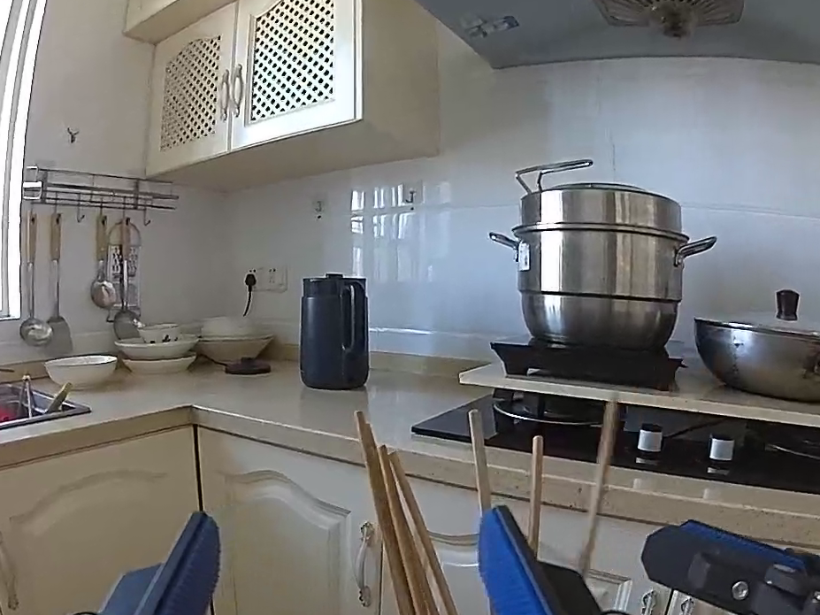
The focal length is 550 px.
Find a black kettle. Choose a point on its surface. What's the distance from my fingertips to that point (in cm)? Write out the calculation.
Where the fingertips would meet: pixel (344, 524), depth: about 13.1 cm
Black kettle: pixel (333, 303), depth: about 108.4 cm
Ahead = object depth - fingertip depth = 108.4 - 13.1 = 95.3 cm
Right of the fingertips: about -2.4 cm
Down from the fingertips: about -19.2 cm
Distance = sqrt(ahead^2 + right^2 + down^2) = sqrt(95.3^2 + (-2.4)^2 + (-19.2)^2) = 97.2 cm
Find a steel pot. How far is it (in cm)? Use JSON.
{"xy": [791, 363], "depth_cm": 52.7}
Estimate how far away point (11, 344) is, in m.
1.170
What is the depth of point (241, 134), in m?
1.190
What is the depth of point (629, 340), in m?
0.728
